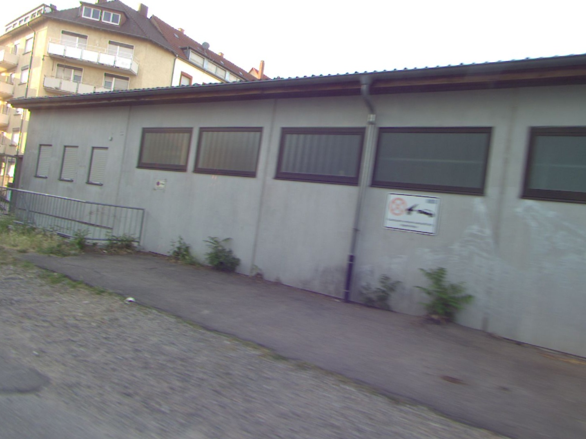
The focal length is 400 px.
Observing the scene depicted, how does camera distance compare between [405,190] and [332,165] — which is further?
[332,165]

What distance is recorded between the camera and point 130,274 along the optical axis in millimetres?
7214

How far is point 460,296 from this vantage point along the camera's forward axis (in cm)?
607

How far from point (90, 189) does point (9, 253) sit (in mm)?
4360

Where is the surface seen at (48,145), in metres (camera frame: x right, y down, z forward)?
(-7.77, -2.28, 13.29)

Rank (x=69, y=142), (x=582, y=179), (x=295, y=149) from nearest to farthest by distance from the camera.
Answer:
1. (x=582, y=179)
2. (x=295, y=149)
3. (x=69, y=142)

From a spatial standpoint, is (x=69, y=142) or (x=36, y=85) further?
(x=36, y=85)

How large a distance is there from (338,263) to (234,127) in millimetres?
3807

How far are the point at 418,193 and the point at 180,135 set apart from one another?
20.1 ft

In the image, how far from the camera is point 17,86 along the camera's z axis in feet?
131

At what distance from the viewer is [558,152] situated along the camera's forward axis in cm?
551

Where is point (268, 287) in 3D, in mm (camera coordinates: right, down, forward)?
(-459, 1245, 7725)

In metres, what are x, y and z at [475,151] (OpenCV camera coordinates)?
(2.84, -1.02, 6.14)

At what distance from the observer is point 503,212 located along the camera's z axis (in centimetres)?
582

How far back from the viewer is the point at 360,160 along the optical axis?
23.7ft

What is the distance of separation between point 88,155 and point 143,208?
3.04 m

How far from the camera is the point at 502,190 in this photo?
19.1 feet

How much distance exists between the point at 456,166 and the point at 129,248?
7519 millimetres

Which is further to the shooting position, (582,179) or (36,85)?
(36,85)

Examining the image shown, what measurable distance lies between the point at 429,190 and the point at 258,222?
11.5 ft

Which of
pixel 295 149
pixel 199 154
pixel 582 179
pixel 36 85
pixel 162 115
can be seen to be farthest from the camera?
pixel 36 85

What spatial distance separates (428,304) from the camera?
6303mm

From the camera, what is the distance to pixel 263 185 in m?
8.38
